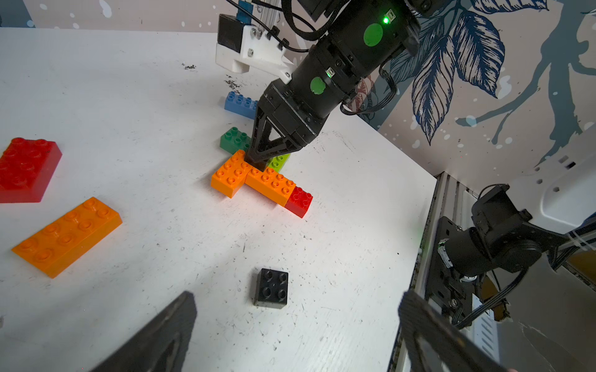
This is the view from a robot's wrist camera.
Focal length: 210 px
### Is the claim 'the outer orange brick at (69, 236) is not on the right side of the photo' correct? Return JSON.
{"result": "yes"}

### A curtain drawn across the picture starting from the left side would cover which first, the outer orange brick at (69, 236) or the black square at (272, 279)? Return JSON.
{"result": "the outer orange brick"}

